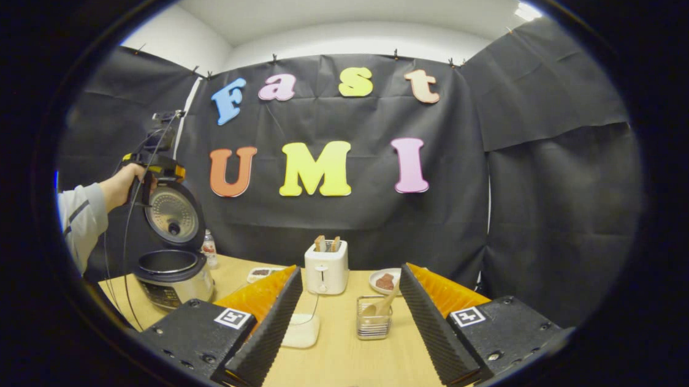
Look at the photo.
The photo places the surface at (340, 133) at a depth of 0.97 m.
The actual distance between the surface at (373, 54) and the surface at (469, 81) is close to 0.68 m.
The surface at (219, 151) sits 0.95 m from the camera.
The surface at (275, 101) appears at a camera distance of 1.00 m.
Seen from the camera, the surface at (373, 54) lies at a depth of 0.99 m.
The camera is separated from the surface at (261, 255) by 0.91 m.
